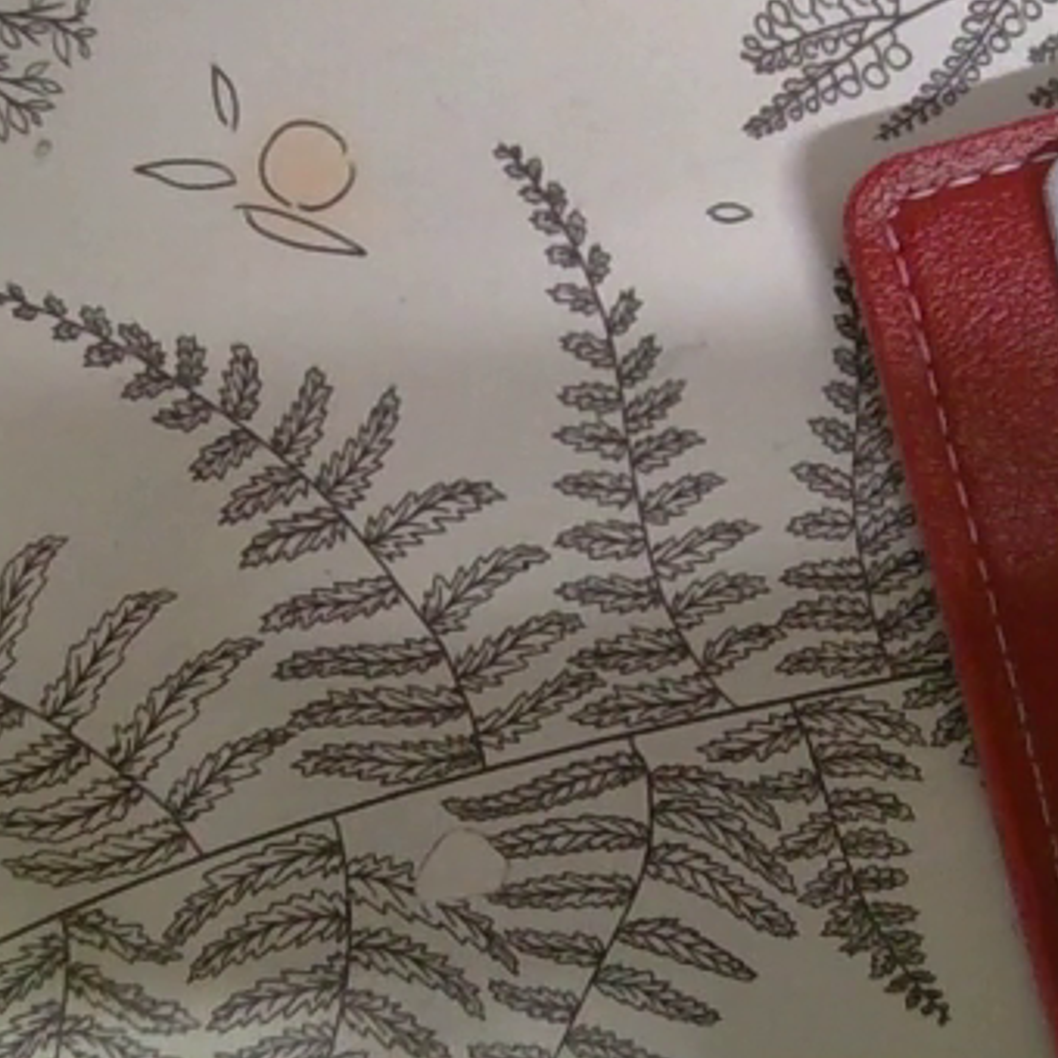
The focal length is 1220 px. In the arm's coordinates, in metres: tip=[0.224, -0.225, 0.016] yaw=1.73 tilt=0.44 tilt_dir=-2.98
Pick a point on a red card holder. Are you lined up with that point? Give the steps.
Red card holder: pixel (947, 225)
Where the gripper would land: (540, 776)
Offset right in the picture: about 0.031 m
Offset up in the picture: about 0.044 m
Picture right, in the arm's axes = (cos(yaw), sin(yaw)) = (cos(1.73), sin(1.73)) = (-0.159, 0.987)
Picture up, in the arm's axes = (-sin(yaw), cos(yaw)) = (-0.987, -0.159)
Move = offset right * picture right + offset up * picture up = 0.031 * (-0.159, 0.987) + 0.044 * (-0.987, -0.159) = (-0.048, 0.024) m
New position = tip + move = (0.224, -0.225) + (-0.048, 0.024) = (0.176, -0.201) m
Distance to move = sqrt((-0.048)^2 + 0.024^2) = 0.054 m
Lined up (within 0.02 m)? 0.054 >= 0.02, so no
